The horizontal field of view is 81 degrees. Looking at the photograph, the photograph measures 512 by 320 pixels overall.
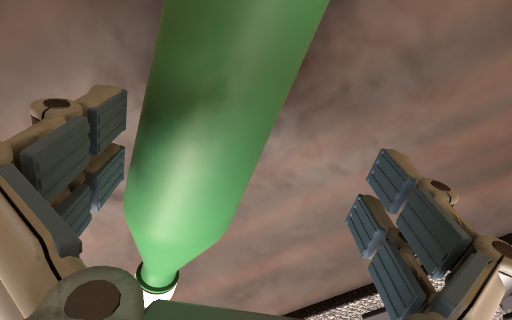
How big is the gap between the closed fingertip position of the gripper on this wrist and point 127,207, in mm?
71

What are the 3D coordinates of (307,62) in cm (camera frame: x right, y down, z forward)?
(3.0, -5.8, 17.6)

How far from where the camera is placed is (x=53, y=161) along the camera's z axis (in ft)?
0.28

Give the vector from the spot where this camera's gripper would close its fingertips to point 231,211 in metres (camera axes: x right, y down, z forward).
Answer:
(-0.010, 0.027, 0.015)

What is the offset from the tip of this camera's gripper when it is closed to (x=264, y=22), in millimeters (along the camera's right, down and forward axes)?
(6, -50, -43)

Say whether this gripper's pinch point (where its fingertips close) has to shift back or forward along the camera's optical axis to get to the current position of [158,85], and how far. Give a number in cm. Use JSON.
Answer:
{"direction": "back", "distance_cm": 2.4}

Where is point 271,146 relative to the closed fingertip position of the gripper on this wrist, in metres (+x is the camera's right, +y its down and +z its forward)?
(0.014, -0.011, 0.053)

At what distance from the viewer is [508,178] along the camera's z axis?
0.719ft

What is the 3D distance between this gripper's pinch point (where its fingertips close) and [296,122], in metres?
0.06

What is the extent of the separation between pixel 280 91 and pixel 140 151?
0.236ft

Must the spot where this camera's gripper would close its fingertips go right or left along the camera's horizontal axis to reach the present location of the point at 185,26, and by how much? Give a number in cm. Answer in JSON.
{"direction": "left", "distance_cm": 2.3}

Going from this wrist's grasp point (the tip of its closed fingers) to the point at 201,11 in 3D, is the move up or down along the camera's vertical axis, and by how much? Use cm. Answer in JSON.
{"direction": "up", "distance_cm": 5.4}

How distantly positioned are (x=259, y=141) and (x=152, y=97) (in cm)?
5.2

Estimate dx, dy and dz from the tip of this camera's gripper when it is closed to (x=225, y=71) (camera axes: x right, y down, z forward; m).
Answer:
(-0.009, -0.035, -0.036)

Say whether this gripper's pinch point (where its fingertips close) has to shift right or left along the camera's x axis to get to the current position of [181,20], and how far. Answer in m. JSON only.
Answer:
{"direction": "left", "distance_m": 0.025}

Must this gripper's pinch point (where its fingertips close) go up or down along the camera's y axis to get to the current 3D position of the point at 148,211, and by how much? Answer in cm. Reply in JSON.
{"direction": "down", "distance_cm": 2.4}

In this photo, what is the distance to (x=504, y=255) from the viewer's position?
8.7 cm

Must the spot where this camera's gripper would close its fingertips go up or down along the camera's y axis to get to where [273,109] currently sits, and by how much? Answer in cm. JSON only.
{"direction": "up", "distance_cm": 2.4}

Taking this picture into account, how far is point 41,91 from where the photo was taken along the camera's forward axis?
0.18 meters

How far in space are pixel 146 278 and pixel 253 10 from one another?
180mm
